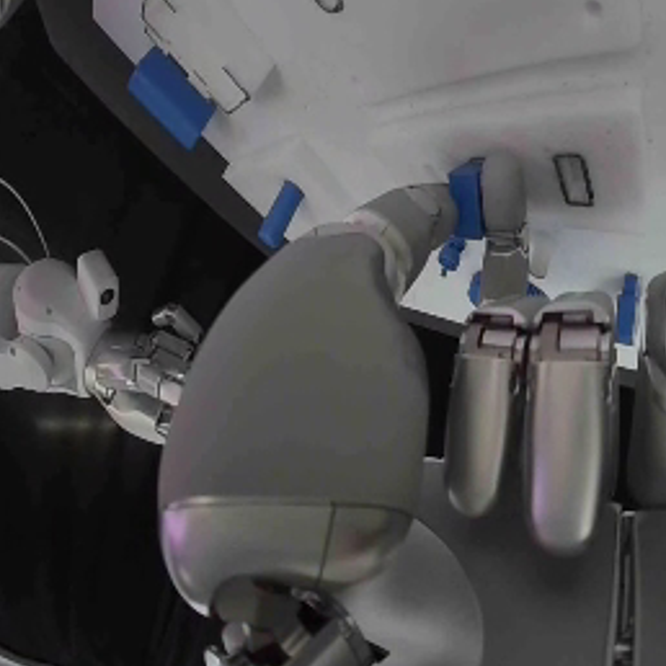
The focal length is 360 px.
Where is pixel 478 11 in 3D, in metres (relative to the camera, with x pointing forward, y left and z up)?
(0.069, -0.034, 0.066)

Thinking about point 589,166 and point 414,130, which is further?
point 414,130

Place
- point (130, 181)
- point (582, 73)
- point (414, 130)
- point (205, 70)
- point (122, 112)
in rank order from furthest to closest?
1. point (130, 181)
2. point (122, 112)
3. point (205, 70)
4. point (414, 130)
5. point (582, 73)

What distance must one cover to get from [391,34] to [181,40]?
4.64 inches

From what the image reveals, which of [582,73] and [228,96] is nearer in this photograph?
[582,73]

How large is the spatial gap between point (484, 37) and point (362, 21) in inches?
1.62

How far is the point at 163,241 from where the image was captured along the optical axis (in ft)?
2.21

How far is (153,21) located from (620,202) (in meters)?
0.22

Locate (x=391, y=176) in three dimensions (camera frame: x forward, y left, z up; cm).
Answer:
(16.3, -2.7, 6.0)

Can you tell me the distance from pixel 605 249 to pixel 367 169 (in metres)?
0.12

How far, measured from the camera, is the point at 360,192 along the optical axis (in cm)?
20.8

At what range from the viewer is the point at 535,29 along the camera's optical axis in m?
0.06

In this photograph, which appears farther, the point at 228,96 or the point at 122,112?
the point at 122,112

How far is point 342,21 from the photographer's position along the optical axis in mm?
100

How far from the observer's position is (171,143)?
0.38m

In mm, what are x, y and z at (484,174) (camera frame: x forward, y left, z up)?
(109, -51, 44)

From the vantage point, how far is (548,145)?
0.295 ft

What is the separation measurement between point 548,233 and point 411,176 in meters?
0.07

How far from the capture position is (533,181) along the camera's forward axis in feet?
0.35

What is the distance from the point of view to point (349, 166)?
190 millimetres

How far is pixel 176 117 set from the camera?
8.25 inches

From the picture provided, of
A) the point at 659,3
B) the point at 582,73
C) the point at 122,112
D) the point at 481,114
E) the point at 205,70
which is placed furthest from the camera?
the point at 122,112

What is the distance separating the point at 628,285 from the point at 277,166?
20.7cm
